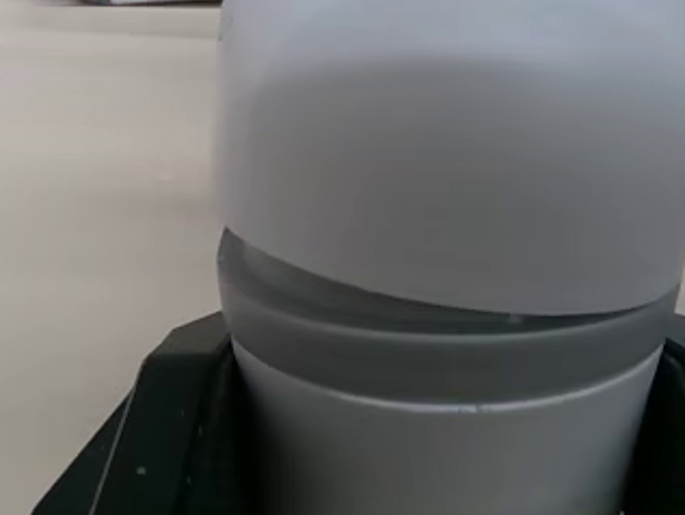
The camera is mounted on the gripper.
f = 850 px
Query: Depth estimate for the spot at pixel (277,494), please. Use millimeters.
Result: about 80 millimeters
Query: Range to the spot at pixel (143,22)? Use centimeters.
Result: about 35.9 centimeters
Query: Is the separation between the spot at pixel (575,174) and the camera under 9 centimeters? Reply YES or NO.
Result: YES
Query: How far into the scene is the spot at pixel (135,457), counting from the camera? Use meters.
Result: about 0.066 meters
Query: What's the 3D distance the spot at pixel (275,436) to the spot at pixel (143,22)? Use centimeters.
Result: about 31.5 centimeters
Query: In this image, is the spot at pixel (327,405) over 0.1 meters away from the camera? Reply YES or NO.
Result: NO
